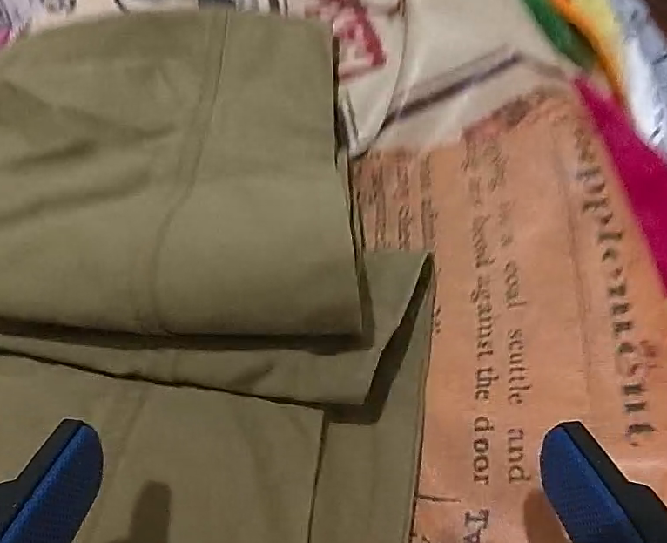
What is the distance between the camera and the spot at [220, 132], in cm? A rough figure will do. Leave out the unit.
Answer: 23
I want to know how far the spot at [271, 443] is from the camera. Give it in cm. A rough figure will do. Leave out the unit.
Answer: 15
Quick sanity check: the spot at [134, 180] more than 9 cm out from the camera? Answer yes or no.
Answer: yes
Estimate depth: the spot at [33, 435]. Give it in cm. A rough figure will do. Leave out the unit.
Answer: 14
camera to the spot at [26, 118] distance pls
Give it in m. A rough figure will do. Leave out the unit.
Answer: 0.21
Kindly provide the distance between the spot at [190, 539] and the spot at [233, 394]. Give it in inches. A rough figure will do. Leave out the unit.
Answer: 2
